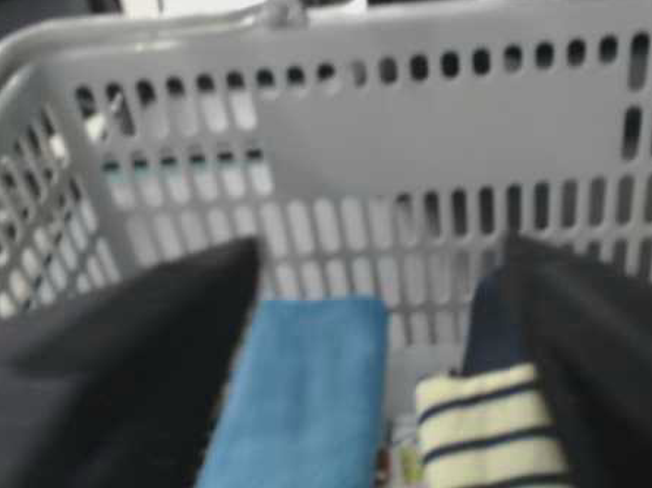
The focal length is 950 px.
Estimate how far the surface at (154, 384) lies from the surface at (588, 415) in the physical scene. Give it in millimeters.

About 57 mm.

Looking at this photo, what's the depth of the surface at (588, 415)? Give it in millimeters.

About 125 mm.

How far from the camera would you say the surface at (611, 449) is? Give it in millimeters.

About 121 mm.

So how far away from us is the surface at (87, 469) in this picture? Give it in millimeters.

About 89 mm.

